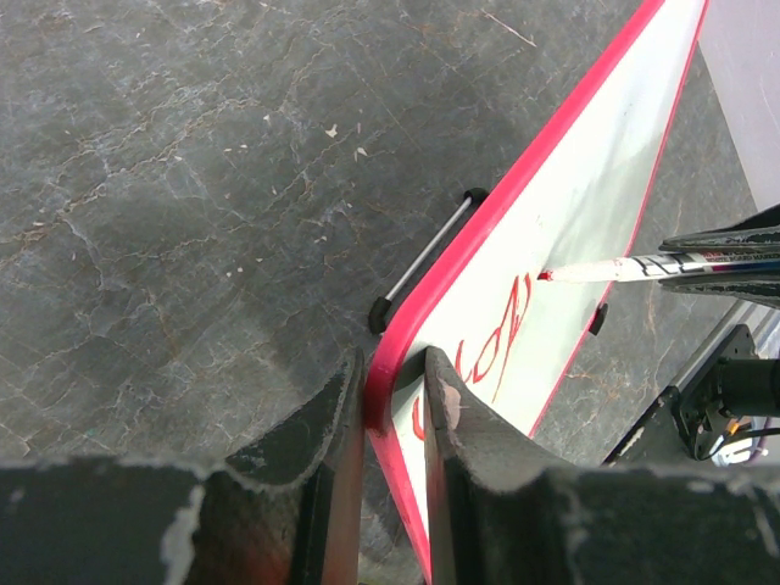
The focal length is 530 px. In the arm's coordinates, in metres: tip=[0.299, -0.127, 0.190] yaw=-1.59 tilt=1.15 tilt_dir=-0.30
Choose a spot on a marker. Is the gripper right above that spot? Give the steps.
Marker: at (667, 265)
Where the gripper would land: (228, 379)
Gap right in the image ≈ 0.125 m
Gap up in the image ≈ 0.041 m
Image right, in the arm's axes = (cos(yaw), sin(yaw)) = (cos(-1.59), sin(-1.59)) = (-0.019, -1.000)
Image up, in the arm's axes = (-sin(yaw), cos(yaw)) = (1.000, -0.019)
Move = gap right × image right + gap up × image up = 0.125 × (-0.019, -1.000) + 0.041 × (1.000, -0.019) = (0.039, -0.126) m
Goal = tip + move = (0.299, -0.127) + (0.039, -0.126) = (0.338, -0.253) m
Distance to move = √(0.039² + (-0.126)²) = 0.132 m
Lined up (within 0.02 m)? 0.132 ≥ 0.02, so no
